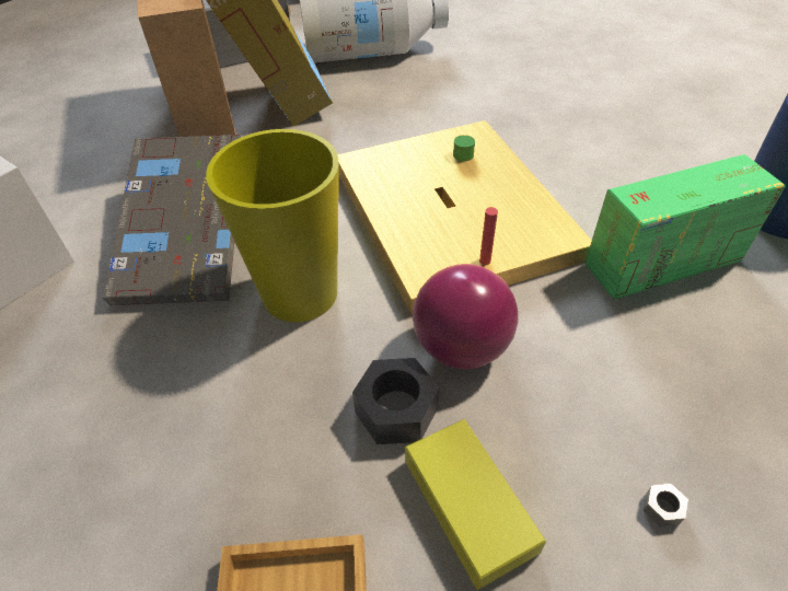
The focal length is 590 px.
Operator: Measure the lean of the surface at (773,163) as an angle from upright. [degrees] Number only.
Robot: 1
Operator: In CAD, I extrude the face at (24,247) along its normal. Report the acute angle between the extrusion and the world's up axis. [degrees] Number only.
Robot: 90
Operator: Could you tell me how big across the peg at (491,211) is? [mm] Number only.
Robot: 7
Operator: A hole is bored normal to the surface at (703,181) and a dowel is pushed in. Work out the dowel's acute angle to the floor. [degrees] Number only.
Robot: 90
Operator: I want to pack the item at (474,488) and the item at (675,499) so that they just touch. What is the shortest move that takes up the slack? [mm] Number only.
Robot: 54
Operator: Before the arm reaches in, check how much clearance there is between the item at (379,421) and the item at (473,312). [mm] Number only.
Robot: 7
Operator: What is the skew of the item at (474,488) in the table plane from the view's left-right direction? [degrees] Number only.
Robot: 63
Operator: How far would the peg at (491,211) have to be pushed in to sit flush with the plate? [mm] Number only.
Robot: 40
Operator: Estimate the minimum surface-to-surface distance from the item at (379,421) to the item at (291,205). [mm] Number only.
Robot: 57
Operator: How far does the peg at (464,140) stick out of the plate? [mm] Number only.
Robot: 13
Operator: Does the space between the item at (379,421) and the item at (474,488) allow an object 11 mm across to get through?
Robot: No.
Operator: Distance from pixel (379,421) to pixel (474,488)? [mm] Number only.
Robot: 54
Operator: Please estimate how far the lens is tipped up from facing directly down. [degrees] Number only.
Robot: 42
